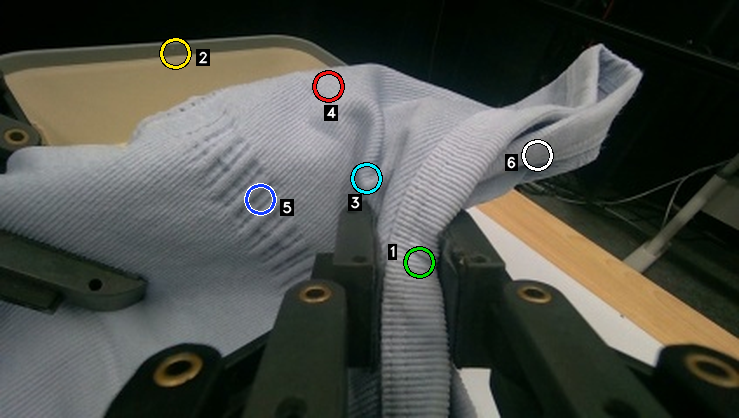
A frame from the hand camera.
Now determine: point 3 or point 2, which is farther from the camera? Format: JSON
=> {"value": "point 2"}
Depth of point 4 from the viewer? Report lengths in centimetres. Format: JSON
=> {"value_cm": 10.4}
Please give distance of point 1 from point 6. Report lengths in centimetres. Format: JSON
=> {"value_cm": 4.3}
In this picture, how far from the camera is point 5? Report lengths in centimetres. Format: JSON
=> {"value_cm": 9.4}
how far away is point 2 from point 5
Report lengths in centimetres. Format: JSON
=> {"value_cm": 32.4}
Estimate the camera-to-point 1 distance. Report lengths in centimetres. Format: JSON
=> {"value_cm": 8.3}
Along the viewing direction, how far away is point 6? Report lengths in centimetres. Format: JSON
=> {"value_cm": 9.7}
